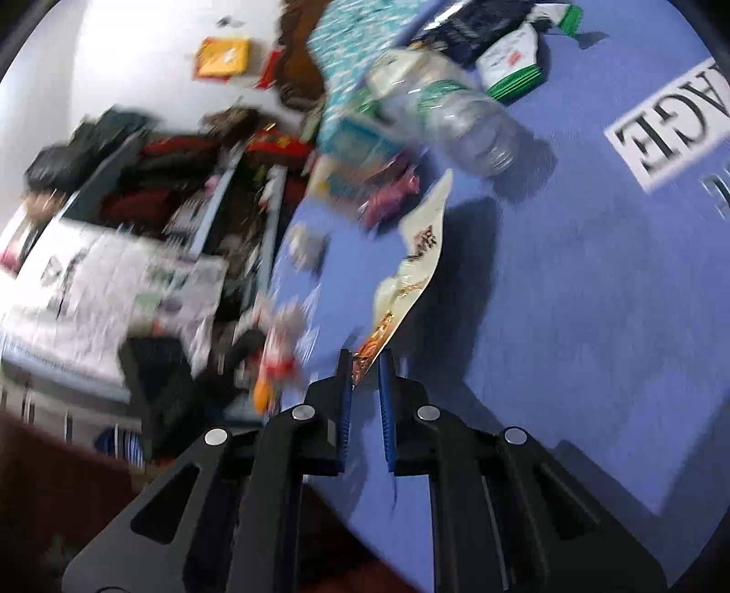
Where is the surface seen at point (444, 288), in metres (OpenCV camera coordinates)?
(0.047, -0.003, 0.160)

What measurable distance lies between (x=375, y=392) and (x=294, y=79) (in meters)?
2.270

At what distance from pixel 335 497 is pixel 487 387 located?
20.6cm

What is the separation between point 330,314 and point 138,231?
1.659 m

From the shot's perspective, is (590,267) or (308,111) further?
(308,111)

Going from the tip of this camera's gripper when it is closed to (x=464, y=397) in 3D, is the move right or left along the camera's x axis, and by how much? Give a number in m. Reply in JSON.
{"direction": "right", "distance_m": 0.049}

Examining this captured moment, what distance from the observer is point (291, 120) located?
193.5 cm

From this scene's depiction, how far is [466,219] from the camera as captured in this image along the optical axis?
0.154m

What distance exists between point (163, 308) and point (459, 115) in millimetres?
1169

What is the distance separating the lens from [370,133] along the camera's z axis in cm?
20.0

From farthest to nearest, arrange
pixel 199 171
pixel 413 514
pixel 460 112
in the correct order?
pixel 199 171
pixel 413 514
pixel 460 112

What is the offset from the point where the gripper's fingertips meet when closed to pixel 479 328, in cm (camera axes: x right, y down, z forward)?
(5.6, -2.0, 0.1)

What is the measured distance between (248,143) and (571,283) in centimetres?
222.2

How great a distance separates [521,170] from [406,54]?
109 millimetres

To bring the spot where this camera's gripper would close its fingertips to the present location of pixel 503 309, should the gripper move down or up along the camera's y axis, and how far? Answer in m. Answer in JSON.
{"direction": "up", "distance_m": 0.029}

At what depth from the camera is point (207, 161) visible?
1.515m

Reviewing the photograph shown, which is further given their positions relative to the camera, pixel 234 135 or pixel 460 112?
pixel 234 135

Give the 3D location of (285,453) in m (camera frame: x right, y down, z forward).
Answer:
(-0.020, 0.040, 0.061)

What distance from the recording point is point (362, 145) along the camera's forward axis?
209mm

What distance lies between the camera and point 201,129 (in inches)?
70.75

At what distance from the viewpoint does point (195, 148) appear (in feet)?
4.765

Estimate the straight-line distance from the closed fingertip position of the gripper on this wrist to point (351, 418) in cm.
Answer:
11.9

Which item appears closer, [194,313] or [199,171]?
[194,313]

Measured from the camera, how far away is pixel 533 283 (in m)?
0.107

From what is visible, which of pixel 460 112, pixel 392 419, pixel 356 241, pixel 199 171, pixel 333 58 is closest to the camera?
pixel 392 419

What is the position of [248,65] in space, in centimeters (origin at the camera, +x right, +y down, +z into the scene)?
(-88.3, -174.4, 148.2)

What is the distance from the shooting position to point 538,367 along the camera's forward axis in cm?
9.6
